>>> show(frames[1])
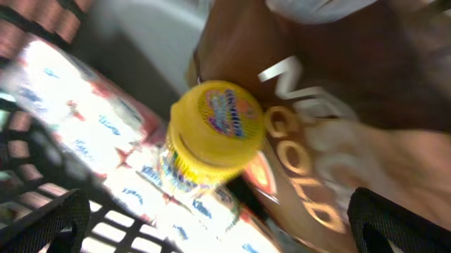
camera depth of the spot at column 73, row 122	192 mm
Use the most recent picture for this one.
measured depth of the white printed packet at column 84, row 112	192 mm
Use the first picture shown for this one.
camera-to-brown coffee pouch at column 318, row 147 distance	126 mm
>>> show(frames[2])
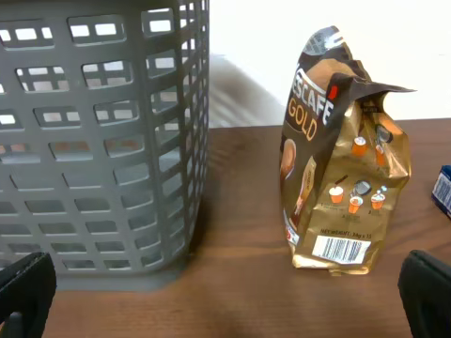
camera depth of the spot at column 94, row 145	187 mm
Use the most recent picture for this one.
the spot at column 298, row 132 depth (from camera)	316 mm
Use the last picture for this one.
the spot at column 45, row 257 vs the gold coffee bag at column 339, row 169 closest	the spot at column 45, row 257
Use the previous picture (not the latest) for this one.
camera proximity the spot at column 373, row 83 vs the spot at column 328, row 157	the spot at column 373, row 83
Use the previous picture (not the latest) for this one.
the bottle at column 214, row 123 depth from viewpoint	127 mm
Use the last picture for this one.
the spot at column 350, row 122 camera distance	227 mm
